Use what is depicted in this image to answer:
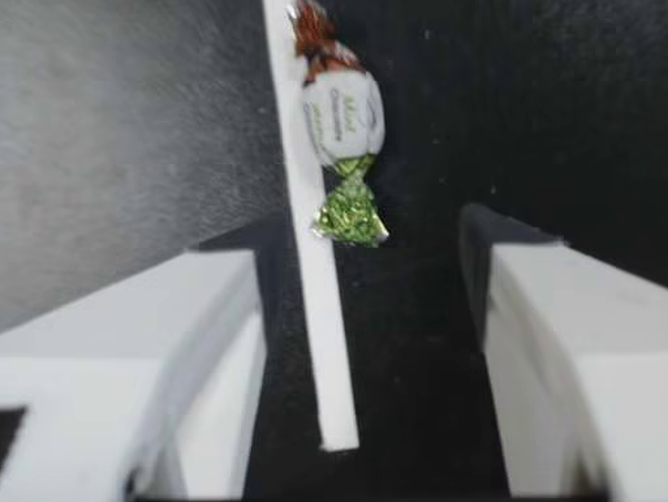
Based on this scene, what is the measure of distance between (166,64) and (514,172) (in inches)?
3.92

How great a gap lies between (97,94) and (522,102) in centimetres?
11.7

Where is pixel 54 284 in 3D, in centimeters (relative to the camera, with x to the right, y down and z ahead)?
(-7.8, 0.9, 23.3)

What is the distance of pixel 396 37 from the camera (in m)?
0.22

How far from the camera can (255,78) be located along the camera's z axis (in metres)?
0.23

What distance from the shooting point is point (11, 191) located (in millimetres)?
235

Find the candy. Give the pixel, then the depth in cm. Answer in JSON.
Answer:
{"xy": [340, 116], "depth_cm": 20.5}

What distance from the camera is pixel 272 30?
0.737ft

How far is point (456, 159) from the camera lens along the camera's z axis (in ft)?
0.72

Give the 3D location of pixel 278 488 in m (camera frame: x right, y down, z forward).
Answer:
(-0.015, 0.064, 0.226)

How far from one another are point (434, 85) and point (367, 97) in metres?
0.02

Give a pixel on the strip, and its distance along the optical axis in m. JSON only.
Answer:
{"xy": [309, 254], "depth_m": 0.224}

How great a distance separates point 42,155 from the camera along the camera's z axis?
0.23 meters

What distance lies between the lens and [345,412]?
0.22 metres

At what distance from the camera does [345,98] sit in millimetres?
205

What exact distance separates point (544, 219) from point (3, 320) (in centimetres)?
15.1
